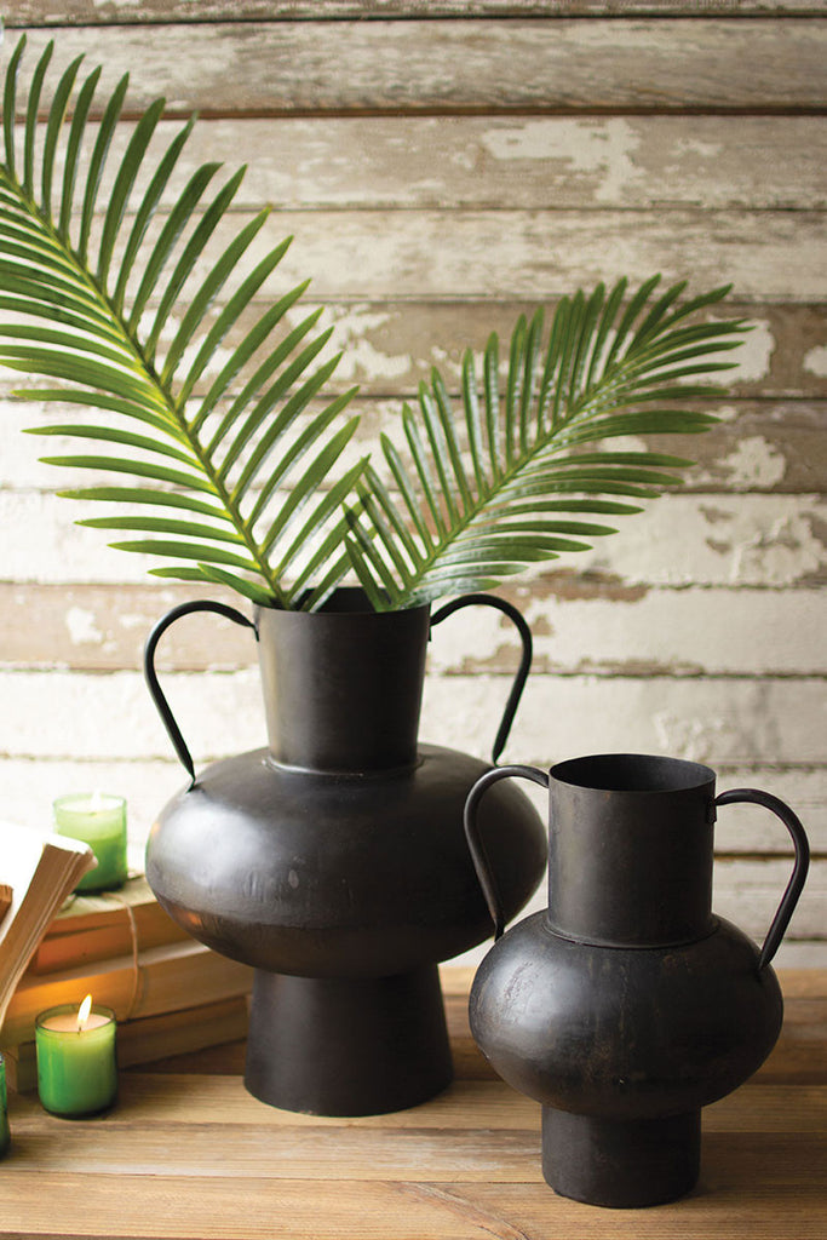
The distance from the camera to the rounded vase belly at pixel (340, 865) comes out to 4.1 feet.
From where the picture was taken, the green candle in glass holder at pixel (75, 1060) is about 4.4 feet away.
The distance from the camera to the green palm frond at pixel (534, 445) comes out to 4.6 feet.
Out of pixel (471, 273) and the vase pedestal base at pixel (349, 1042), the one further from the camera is pixel (471, 273).
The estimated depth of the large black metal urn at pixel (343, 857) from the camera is 4.1 feet.
